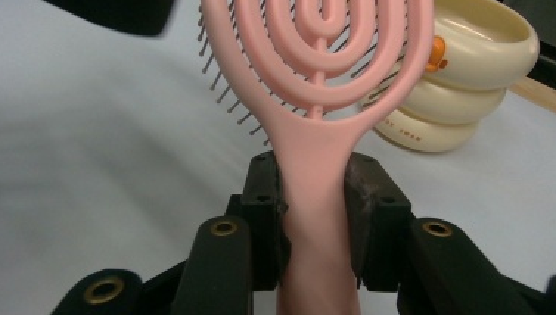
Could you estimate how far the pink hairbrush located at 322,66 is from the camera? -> About 0.085 m
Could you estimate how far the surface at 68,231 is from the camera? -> About 0.184 m
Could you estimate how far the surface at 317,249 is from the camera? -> About 0.084 m
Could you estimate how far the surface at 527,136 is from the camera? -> About 0.301 m
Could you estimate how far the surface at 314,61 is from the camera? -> About 0.083 m
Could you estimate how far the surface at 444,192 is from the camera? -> About 0.242 m
